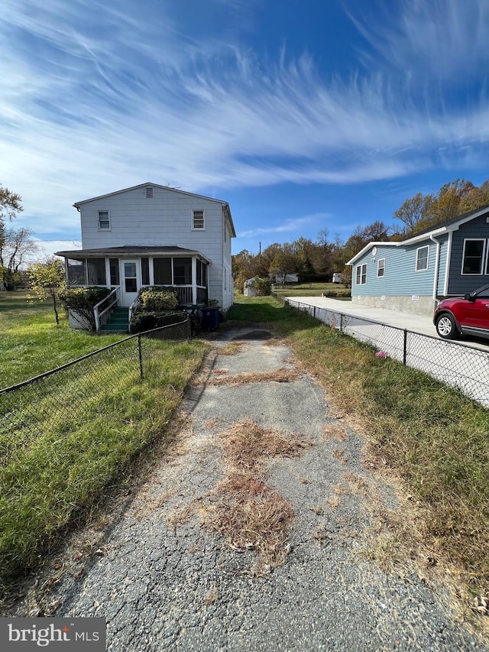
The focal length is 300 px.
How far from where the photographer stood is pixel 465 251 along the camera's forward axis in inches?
486

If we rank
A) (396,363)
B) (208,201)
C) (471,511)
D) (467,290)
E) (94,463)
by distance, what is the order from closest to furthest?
1. (471,511)
2. (94,463)
3. (396,363)
4. (467,290)
5. (208,201)

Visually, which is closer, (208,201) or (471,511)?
(471,511)

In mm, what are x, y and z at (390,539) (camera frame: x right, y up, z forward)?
(1030, -1509, 2107)

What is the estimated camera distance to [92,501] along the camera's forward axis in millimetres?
2486

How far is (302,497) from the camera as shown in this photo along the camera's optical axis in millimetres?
2557

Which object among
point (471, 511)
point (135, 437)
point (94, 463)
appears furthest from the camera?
point (135, 437)

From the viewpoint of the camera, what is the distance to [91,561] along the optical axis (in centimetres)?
199

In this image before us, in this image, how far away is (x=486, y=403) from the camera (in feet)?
13.3

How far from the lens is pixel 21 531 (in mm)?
2090

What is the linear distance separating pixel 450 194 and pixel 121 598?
4852cm

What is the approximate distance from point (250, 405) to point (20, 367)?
202 inches

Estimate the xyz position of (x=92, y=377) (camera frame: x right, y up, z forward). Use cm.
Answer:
(-277, -93, 541)

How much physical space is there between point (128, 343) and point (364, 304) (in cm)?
1858

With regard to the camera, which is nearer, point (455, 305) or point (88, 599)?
point (88, 599)

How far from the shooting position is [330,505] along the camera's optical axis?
2459 millimetres

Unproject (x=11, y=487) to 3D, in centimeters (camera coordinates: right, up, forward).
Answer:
(-200, -138, 255)

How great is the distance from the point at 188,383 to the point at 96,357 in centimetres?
255

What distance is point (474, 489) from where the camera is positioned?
7.92 feet

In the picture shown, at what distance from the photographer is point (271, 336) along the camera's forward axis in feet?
34.0

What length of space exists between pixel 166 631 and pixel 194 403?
318 centimetres

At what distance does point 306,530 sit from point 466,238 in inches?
560

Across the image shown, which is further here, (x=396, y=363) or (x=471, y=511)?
(x=396, y=363)
